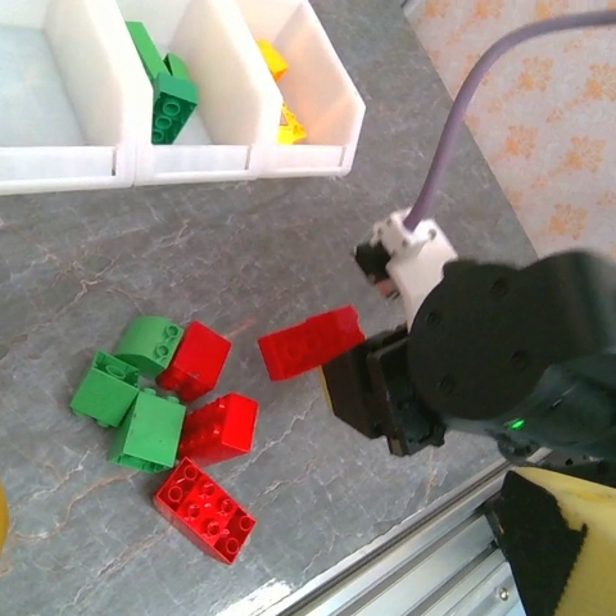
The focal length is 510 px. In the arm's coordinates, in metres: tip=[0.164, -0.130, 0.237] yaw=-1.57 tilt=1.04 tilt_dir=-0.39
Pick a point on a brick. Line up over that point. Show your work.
Brick: at (195, 366)
Where the gripper would land: (23, 543)
Error right in the picture ≈ 0.082 m
Error up in the picture ≈ 0.107 m
Picture right, in the arm's axes = (cos(yaw), sin(yaw)) = (cos(-1.57), sin(-1.57)) = (0.001, -1.000)
Picture up, in the arm's axes = (-sin(yaw), cos(yaw)) = (1.000, 0.001)
Move = error right * picture right + error up * picture up = 0.082 * (0.001, -1.000) + 0.107 * (1.000, 0.001) = (0.107, -0.082) m
Target = tip + move = (0.164, -0.130) + (0.107, -0.082) = (0.271, -0.212) m
Length of the move = sqrt(0.107^2 + (-0.082)^2) = 0.135 m
Lined up to begin with (within 0.02 m)? 0.135 >= 0.02, so no
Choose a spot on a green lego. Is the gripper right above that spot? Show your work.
Green lego: at (148, 436)
Where the gripper would land: (23, 543)
Error right in the picture ≈ 0.053 m
Error up in the picture ≈ 0.058 m
Picture right, in the arm's axes = (cos(yaw), sin(yaw)) = (cos(-1.57), sin(-1.57)) = (0.001, -1.000)
Picture up, in the arm's axes = (-sin(yaw), cos(yaw)) = (1.000, 0.001)
Move = error right * picture right + error up * picture up = 0.053 * (0.001, -1.000) + 0.058 * (1.000, 0.001) = (0.058, -0.053) m
Target = tip + move = (0.164, -0.130) + (0.058, -0.053) = (0.222, -0.183) m
Length of the move = sqrt(0.058^2 + (-0.053)^2) = 0.079 m
Lined up (within 0.02 m)? 0.079 >= 0.02, so no
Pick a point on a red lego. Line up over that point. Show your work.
Red lego: at (190, 499)
Where the gripper would land: (23, 543)
Error right in the picture ≈ 0.088 m
Error up in the picture ≈ 0.026 m
Picture right, in the arm's axes = (cos(yaw), sin(yaw)) = (cos(-1.57), sin(-1.57)) = (0.001, -1.000)
Picture up, in the arm's axes = (-sin(yaw), cos(yaw)) = (1.000, 0.001)
Move = error right * picture right + error up * picture up = 0.088 * (0.001, -1.000) + 0.026 * (1.000, 0.001) = (0.026, -0.088) m
Target = tip + move = (0.164, -0.130) + (0.026, -0.088) = (0.190, -0.218) m
Length of the move = sqrt(0.026^2 + (-0.088)^2) = 0.092 m
Lined up to begin with (within 0.02 m)? 0.092 >= 0.02, so no
